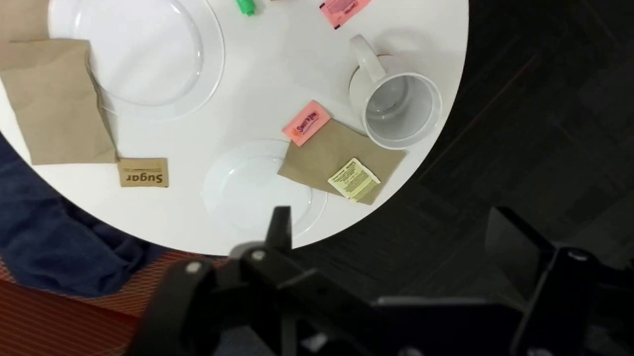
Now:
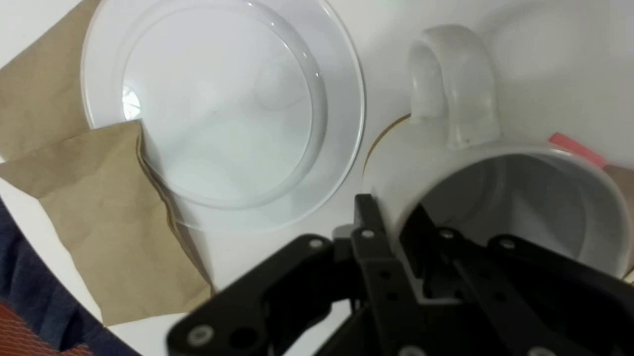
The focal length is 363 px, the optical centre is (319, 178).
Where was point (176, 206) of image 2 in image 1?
[102, 97]
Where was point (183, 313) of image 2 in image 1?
[93, 163]
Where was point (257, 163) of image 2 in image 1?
[158, 81]
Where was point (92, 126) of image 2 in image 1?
[51, 36]
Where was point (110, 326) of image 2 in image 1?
[34, 165]
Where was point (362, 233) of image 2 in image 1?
on the gripper
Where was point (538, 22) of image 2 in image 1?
[310, 45]
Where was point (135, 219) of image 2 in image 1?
[71, 98]
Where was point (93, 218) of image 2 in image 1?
[39, 92]
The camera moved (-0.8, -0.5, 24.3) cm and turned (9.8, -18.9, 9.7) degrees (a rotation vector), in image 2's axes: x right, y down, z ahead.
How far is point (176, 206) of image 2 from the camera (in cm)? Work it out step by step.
Match in image 1: (102, 97)
Lens distortion: small
With the camera's turn undone = (102, 97) rotated by (-9.8, 18.9, -9.7) degrees = (240, 190)
Disparity in x = 240 − 176 = 64 px
Pixels from centre = 240 − 319 = -79 px
Depth = (focal length × move right − pixels from centre × move ahead) ÷ disparity = (363 × (-0.8) − (-79) × 24.3) ÷ 64 = (-290.4 − (-1919.7)) ÷ 64 = 1629.3 ÷ 64 = 25.5 cm
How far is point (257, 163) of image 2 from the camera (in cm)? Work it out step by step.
Match in image 1: (158, 81)
Lens distortion: small
With the camera's turn undone = (158, 81) rotated by (-9.8, 18.9, -9.7) degrees = (282, 167)
Disparity in x = 282 − 257 = 25 px
Pixels from centre = 282 − 319 = -37 px
Depth = (focal length × move right − pixels from centre × move ahead) ÷ disparity = (363 × (-0.8) − (-37) × 24.3) ÷ 25 = (-290.4 − (-899.1)) ÷ 25 = 608.7 ÷ 25 = 24.3 cm
